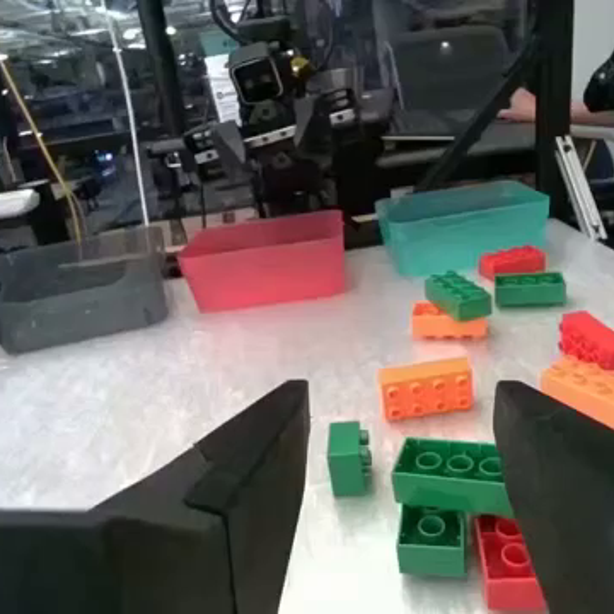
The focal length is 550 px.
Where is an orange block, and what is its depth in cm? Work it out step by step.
Position in the image: (428, 391)
Edges: (380, 395), (473, 382)
Size in the image = sqrt((473 - 380)**2 + (395 - 382)**2) = 94 px
Physical size ~ 6.5 cm
Distance from the camera = focal length * physical size / size in the image = 550 * 6.5 / 94 = 38.0 cm
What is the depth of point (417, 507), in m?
0.285
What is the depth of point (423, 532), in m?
0.271
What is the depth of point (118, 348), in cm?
57.5
